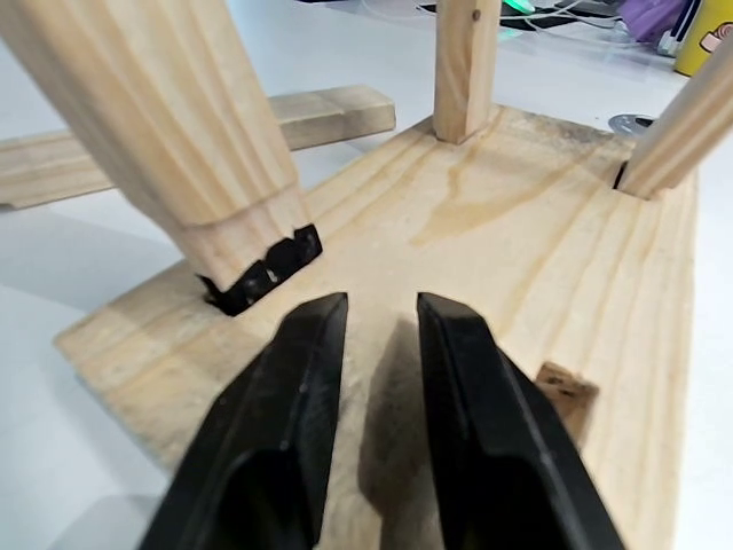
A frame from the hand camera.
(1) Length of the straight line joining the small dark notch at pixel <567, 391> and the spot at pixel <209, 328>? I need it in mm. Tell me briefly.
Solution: Roughly 105 mm.
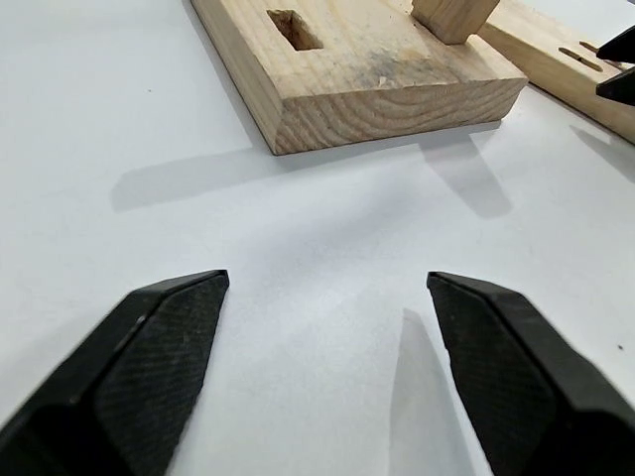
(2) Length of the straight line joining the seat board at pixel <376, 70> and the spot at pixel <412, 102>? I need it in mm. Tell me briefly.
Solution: Roughly 23 mm.
